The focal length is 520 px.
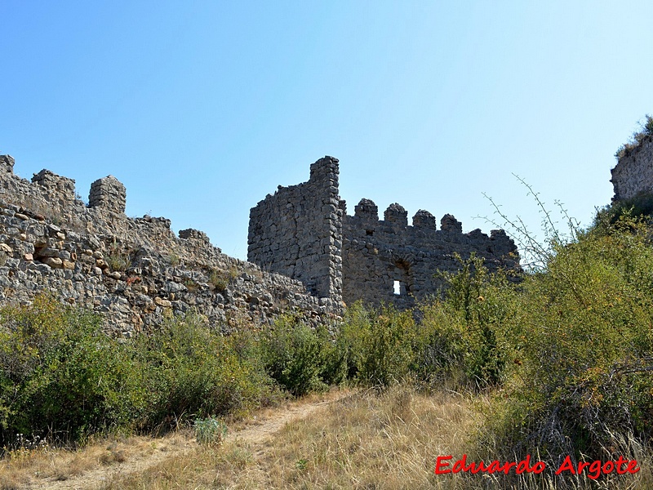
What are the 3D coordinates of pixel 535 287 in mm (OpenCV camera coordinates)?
(2253, 463, 5621)

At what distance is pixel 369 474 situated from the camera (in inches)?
175

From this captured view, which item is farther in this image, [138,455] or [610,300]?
[138,455]

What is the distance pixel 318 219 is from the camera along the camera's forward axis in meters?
13.5

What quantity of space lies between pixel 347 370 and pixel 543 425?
5822 millimetres

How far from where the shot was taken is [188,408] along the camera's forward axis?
662 cm

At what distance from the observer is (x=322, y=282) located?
12.8 metres

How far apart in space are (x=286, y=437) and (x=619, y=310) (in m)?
3.70

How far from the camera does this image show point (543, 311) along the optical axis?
15.4ft

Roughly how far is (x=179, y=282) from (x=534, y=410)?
6.49 meters

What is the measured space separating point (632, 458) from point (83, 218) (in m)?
10.2

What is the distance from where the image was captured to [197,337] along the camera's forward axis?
25.9 ft

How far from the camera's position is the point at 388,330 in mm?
9109

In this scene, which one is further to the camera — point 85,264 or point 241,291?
point 241,291

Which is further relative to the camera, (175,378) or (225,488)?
(175,378)

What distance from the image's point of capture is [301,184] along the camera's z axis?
14.3 meters

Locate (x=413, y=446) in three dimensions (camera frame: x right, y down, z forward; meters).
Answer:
(0.80, 1.85, 4.79)

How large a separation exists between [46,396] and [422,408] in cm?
406

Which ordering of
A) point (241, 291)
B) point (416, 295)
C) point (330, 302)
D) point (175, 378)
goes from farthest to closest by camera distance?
1. point (416, 295)
2. point (330, 302)
3. point (241, 291)
4. point (175, 378)

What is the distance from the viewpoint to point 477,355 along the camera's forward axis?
6.81 m

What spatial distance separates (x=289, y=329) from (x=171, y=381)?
361 centimetres

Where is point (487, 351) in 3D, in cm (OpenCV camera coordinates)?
(206, 136, 665)

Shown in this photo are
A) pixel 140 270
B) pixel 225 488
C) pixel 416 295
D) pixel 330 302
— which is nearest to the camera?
pixel 225 488
